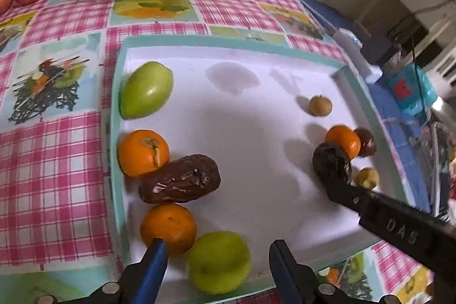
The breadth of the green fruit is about 4.0 centimeters.
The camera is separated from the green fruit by 12.9 centimeters.
